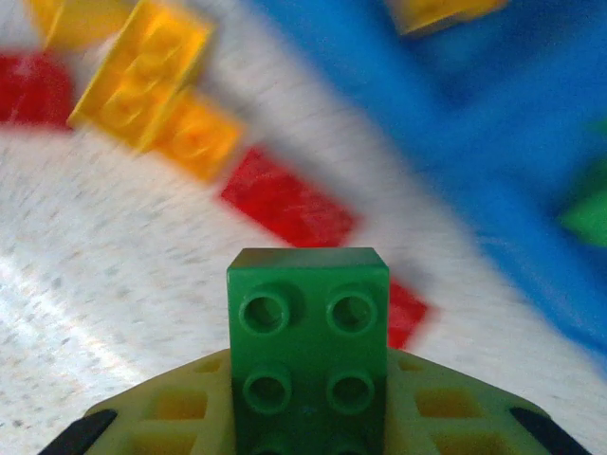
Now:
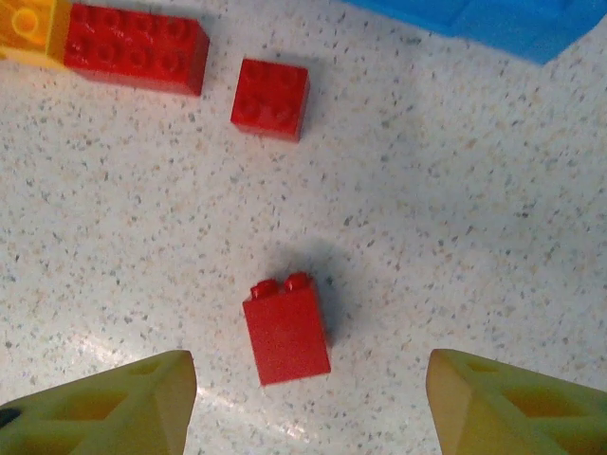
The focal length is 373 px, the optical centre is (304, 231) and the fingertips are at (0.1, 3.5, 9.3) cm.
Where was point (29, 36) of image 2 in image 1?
[188, 157]
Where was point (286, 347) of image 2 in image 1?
out of view
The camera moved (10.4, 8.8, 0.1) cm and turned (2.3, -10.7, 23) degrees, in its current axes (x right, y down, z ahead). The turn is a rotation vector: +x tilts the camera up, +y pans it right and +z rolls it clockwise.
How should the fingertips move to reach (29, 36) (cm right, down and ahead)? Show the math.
Same point in image 1: (188, 157)
Lens distortion: small
Corrected for the turn = (188, 157) rotated by (-2.3, 10.7, -23) degrees = (244, 210)
Parallax in x = 244 - 29 = 215 px
Pixels from centre = 244 - 304 = -60 px
Depth = (focal length · move right - pixels from centre · move ahead) / parallax = (373 · 10.4 - (-60) · 0.1) / 215 = (3879.2 - (-6)) / 215 = 3885.2 / 215 = 18.1 cm
Right of the camera ≈ -13.5 cm
Down from the camera ≈ -9.6 cm
From the fingertips = (right, down, depth) - fingertips = (-13.5, -9.6, 18.1) - (0.1, 3.5, 9.3) = (-13.6, -13.1, 8.8) cm
Is that point where the fingertips would close? no
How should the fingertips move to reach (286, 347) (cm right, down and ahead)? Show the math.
Same point in image 1: out of view, so can't triangulate
Depth by eye ≈ 16.1 cm
Right of the camera = (x - centre x) · depth / focal length = (286 - 304) · 16.1 / 373 = -0.8 cm
Down from the camera = (y - centre y) · depth / focal length = (347 - 231) · 16.1 / 373 = 5.0 cm
From the fingertips = (right, down, depth) - fingertips = (-0.8, 5.0, 16.1) - (0.1, 3.5, 9.3) = (-0.9, 1.5, 6.8) cm
Is that point where the fingertips would close? no
